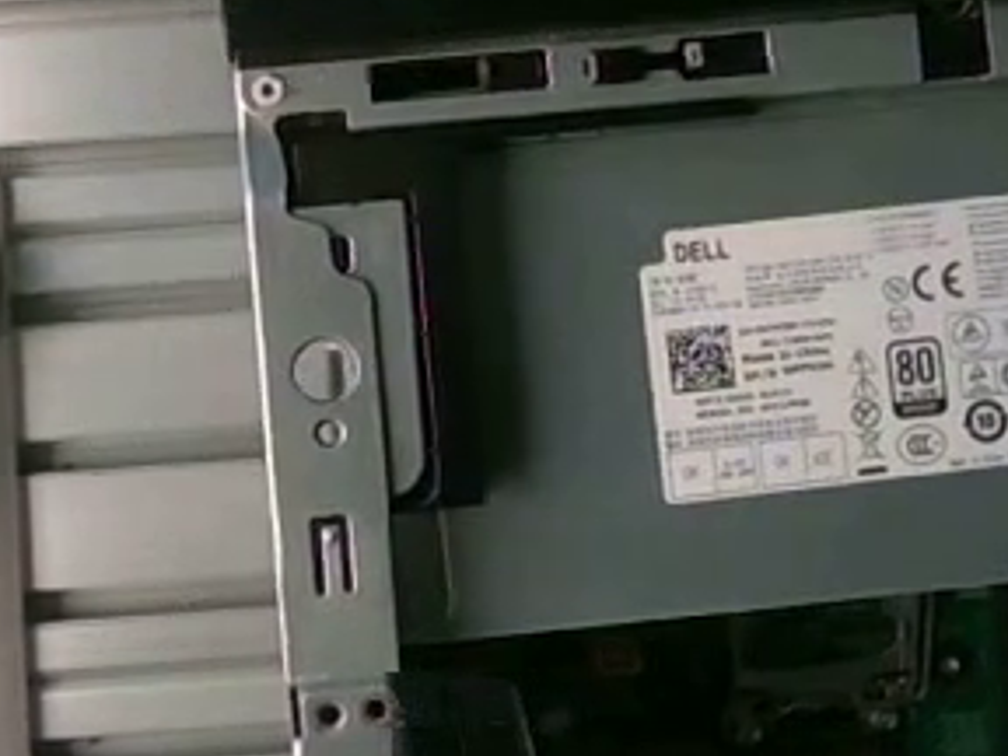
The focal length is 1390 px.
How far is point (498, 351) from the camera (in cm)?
21.5
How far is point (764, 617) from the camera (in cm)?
34.5
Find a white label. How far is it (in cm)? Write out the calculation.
Position in the image: (827, 351)
Endpoints: (875, 212), (905, 473)
Size in pixels = √((905 − 875)² + (473 − 212)²) = 263 px
Actual size ≈ 4.1 cm
Distance from the camera = focal length × actual size / size in pixels = 1390 × 4.1 / 263 = 21.7 cm
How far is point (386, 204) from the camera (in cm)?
20.4
